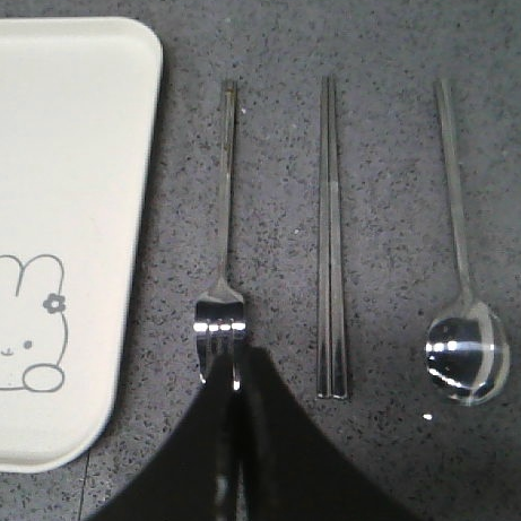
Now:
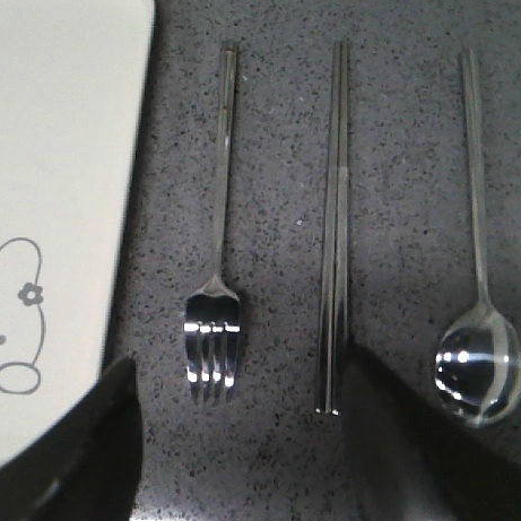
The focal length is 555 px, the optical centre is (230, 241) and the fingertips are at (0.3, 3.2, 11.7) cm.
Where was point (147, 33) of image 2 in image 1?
[156, 78]
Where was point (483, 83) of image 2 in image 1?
[456, 106]
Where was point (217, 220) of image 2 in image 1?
[222, 233]
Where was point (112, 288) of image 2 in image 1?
[128, 296]
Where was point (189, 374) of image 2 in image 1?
[200, 369]
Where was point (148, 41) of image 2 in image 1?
[157, 82]
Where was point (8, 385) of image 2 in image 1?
[35, 385]
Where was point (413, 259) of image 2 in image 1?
[400, 259]
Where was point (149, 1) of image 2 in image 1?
[158, 50]
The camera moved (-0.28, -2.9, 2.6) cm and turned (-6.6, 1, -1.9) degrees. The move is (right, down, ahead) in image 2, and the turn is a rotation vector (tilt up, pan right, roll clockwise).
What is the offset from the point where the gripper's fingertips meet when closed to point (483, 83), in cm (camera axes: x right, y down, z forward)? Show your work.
Match in image 1: (456, 106)
Lens distortion: small
Without the rotation = (456, 106) rotated by (6.6, -1, 1.9) degrees = (458, 45)
Parallax in y = 45 - 83 = -38 px
Pixels from centre = 45 - 241 = -196 px
Depth = (focal length * move down - pixels from centre * move ahead) / parallax = (555 * (-2.9) - (-196) * 2.6) / (-38) = (-1609.5 - (-509.6)) / (-38) = -1099.9 / (-38) = 28.9 cm
Right of the camera: about 13.0 cm
Down from the camera: about -8.1 cm
From the fingertips = (right, down, depth) - fingertips = (13.0, -8.1, 28.9) - (0.3, 3.2, 11.7) = (12.7, -11.3, 17.2) cm
Would closing now pinch that exact spot? no
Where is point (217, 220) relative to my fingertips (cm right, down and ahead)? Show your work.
Match in image 1: (222, 233)
Lens distortion: small
Without the rotation = (222, 233) rotated by (6.6, -1, 1.9) degrees = (214, 168)
Parallax in y = 168 - 220 = -52 px
Pixels from centre = 168 - 241 = -73 px
Depth = (focal length * move down - pixels from centre * move ahead) / parallax = (555 * (-2.9) - (-73) * 2.6) / (-52) = (-1609.5 - (-189.8)) / (-52) = -1419.7 / (-52) = 27.3 cm
Right of the camera = (x - centre x) * depth / focal length = (217 - 230) * 27.3 / 555 = -0.6 cm
Down from the camera = (y - centre y) * depth / focal length = (220 - 241) * 27.3 / 555 = -1.0 cm
From the fingertips = (right, down, depth) - fingertips = (-0.6, -1.0, 27.3) - (0.3, 3.2, 11.7) = (-0.9, -4.2, 15.6) cm
Would closing now pinch that exact spot? no
